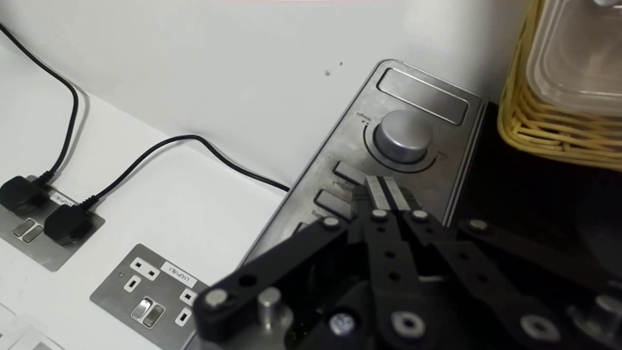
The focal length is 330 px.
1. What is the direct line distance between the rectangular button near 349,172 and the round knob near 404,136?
Just about 1.5 inches.
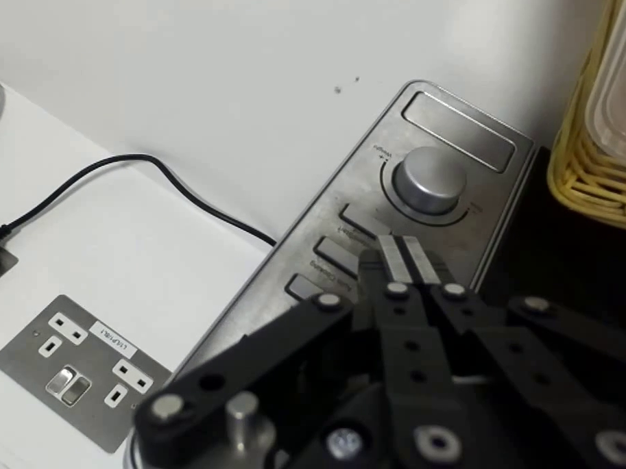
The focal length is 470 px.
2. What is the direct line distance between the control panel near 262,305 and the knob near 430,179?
Just about 3.8 inches.
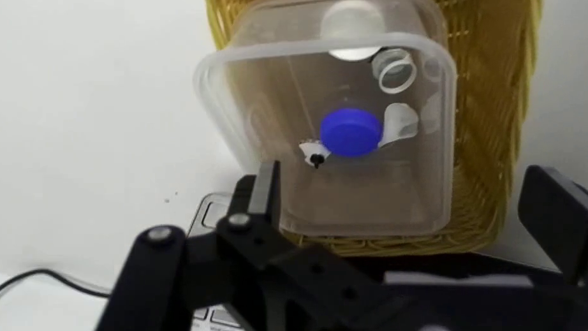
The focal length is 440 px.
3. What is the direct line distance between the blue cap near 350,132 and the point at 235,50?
Just about 4.5 inches.
